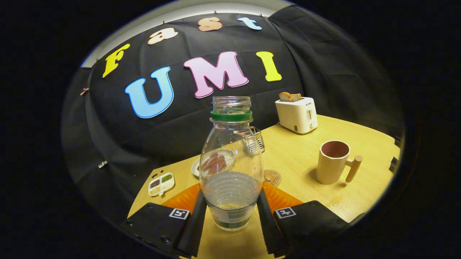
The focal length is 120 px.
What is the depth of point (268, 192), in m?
0.106
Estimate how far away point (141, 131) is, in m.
0.538
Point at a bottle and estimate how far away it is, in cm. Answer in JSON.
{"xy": [231, 157], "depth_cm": 8.4}
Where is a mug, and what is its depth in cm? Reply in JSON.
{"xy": [330, 171], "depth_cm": 17.5}
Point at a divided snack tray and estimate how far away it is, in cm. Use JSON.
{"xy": [162, 185], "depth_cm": 36.9}
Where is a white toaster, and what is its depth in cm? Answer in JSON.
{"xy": [296, 112], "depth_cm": 45.5}
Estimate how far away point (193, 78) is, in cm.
57.8
